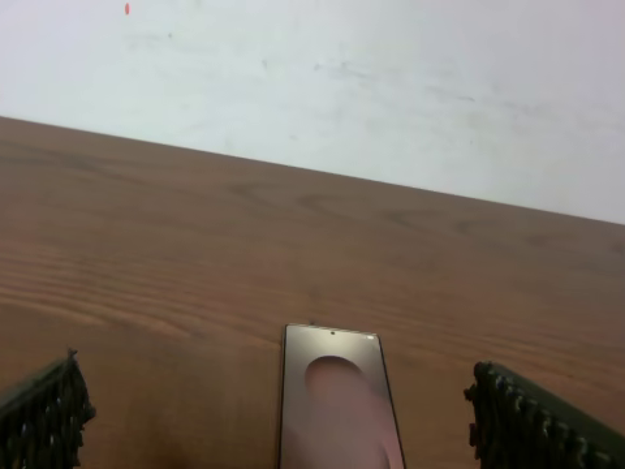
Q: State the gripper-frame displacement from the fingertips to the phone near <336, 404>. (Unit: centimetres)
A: 3.1 centimetres right; 15.6 centimetres down; 13.5 centimetres forward
